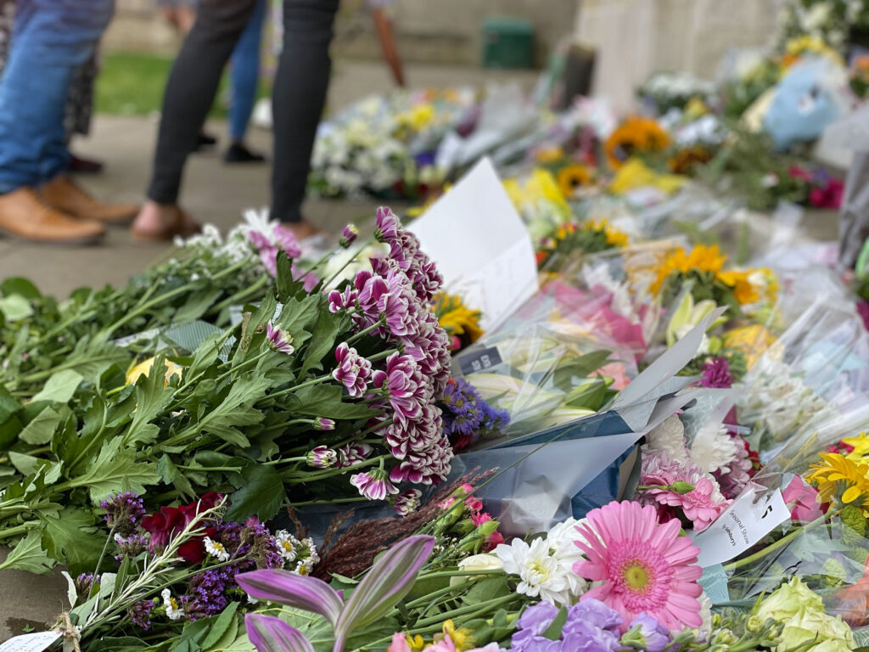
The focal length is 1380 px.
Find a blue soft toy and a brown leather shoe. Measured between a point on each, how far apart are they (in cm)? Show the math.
Blue soft toy: pixel (802, 104), depth ≈ 311.7 cm
Brown leather shoe: pixel (84, 203), depth ≈ 274.6 cm
Offset across the image ≈ 155.1 cm
Depth offset = 311.7 - 274.6 = 37.1 cm
Straight-line distance = √(offset across the image² + depth offset²) = √(155.1² + 37.1²) = 159.5 cm
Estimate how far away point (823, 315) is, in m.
1.89
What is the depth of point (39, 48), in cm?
243.7
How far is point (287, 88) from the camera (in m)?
2.30
